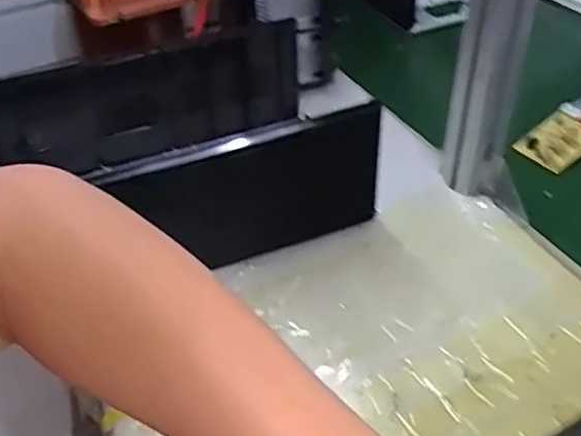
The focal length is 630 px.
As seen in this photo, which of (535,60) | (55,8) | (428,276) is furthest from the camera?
(535,60)

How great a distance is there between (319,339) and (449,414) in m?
0.116

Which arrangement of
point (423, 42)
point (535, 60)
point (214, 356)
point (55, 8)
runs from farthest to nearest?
point (423, 42), point (535, 60), point (55, 8), point (214, 356)

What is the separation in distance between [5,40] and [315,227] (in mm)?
460

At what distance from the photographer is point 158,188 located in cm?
48.8

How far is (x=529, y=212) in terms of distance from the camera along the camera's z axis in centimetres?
63.6

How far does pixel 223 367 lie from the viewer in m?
0.250

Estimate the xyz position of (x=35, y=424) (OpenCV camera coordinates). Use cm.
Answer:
(-28.1, 22.7, 68.7)

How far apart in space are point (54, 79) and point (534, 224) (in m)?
0.484

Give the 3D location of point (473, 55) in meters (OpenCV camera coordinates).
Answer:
(0.158, -0.140, 0.545)

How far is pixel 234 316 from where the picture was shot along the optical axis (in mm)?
255

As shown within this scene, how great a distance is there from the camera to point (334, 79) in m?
0.810

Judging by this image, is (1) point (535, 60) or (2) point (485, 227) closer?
(2) point (485, 227)

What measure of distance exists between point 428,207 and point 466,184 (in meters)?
0.045

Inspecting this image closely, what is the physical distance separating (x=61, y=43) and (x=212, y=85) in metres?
0.244

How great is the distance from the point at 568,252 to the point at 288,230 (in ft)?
0.878

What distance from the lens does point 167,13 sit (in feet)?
2.294

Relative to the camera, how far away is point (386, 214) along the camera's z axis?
610 mm

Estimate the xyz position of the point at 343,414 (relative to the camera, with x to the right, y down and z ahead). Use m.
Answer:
(0.020, 0.075, 0.245)

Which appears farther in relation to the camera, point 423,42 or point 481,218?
point 423,42

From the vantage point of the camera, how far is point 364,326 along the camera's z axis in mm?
534

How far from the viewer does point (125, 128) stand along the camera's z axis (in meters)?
0.665
